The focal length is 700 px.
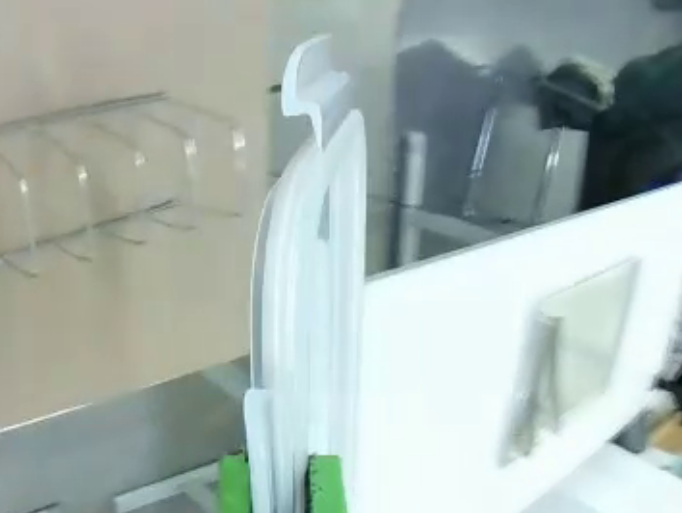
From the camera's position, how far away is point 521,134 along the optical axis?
2.448 m

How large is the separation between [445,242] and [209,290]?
1733mm

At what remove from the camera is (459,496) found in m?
1.052

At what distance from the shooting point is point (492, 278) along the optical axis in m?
0.905

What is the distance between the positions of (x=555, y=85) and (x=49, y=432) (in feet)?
5.908

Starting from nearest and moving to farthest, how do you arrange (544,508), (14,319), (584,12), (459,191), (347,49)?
(14,319) < (544,508) < (347,49) < (459,191) < (584,12)

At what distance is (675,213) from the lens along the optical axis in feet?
4.489

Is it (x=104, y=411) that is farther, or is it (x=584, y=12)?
(x=584, y=12)

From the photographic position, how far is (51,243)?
1.561 feet

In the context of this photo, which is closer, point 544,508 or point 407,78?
point 544,508

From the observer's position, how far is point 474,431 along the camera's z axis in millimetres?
1015

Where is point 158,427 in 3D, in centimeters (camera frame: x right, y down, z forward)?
(-44.5, 42.3, 164.5)

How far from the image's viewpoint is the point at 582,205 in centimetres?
206.9

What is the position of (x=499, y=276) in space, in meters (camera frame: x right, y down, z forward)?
(0.213, 0.026, 0.917)

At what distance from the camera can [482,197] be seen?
93.80 inches

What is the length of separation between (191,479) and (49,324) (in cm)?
140.4

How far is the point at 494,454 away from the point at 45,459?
3.269 feet
